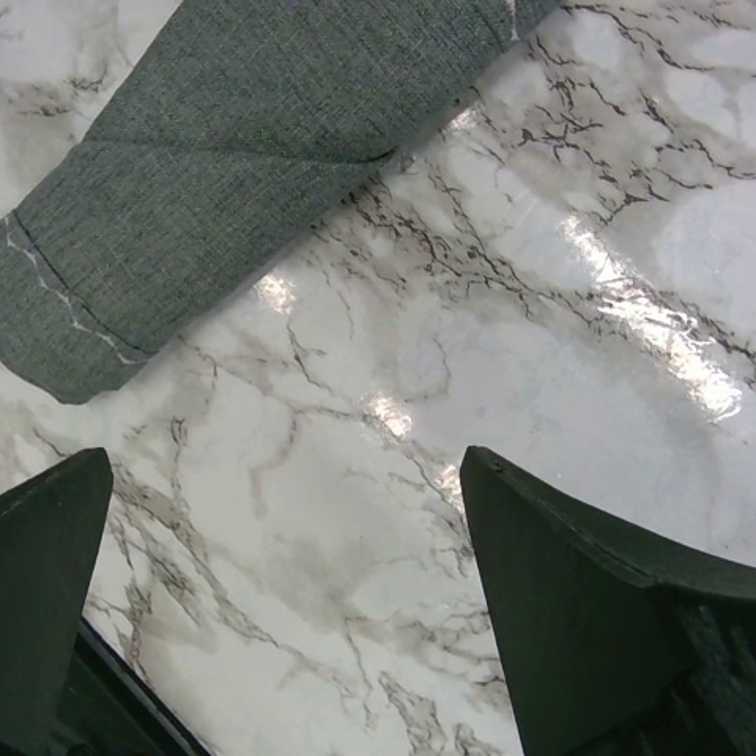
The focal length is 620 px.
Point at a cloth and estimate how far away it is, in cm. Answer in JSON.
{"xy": [260, 109], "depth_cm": 21.7}
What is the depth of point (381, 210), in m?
0.236
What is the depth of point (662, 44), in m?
0.199
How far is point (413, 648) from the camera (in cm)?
27.9
